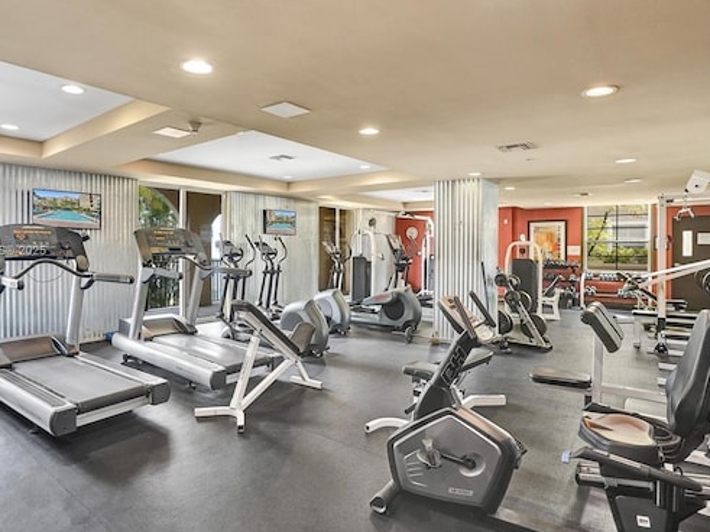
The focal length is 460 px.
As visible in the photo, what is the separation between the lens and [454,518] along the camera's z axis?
2.48 meters

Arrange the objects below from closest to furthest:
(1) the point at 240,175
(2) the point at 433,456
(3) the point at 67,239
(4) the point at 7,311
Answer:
(2) the point at 433,456, (3) the point at 67,239, (4) the point at 7,311, (1) the point at 240,175

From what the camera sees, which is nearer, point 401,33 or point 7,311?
point 401,33

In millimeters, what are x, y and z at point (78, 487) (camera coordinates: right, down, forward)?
(-1602, 1284, 2592)

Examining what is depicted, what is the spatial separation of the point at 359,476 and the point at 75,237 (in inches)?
138

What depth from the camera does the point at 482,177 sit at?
6576 mm

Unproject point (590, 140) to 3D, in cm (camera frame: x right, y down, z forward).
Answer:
(211, -113, 426)

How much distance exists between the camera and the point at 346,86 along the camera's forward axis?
2.74m

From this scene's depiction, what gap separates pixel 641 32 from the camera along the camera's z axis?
6.80 feet

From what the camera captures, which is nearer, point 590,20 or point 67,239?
point 590,20

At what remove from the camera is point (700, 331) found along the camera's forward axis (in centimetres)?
234

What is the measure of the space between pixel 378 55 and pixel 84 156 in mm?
4236

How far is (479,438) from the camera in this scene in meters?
2.39

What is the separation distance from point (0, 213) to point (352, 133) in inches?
179

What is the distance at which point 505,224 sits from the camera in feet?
40.1

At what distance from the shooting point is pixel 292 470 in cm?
291

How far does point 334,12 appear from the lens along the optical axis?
1840 millimetres

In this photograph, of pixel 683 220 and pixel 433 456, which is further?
pixel 683 220

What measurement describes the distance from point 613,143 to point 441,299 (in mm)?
2815

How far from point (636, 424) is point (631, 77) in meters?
1.85

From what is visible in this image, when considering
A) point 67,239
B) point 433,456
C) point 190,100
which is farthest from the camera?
point 67,239

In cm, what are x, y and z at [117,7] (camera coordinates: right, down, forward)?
(-97, -105, 177)

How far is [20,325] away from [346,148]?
4.68 metres
